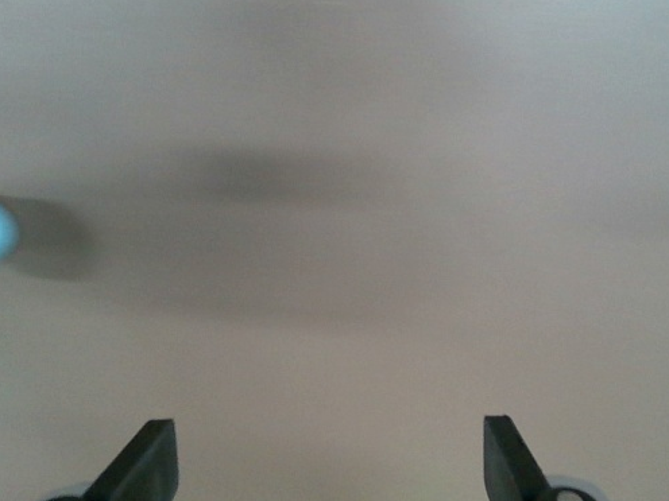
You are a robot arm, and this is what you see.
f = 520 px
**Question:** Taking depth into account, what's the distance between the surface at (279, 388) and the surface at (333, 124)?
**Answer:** Approximately 26.3 centimetres.

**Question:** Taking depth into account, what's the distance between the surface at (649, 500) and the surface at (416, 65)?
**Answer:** Approximately 47.4 centimetres.

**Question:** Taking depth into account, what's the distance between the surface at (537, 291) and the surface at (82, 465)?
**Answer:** Approximately 53.1 centimetres.

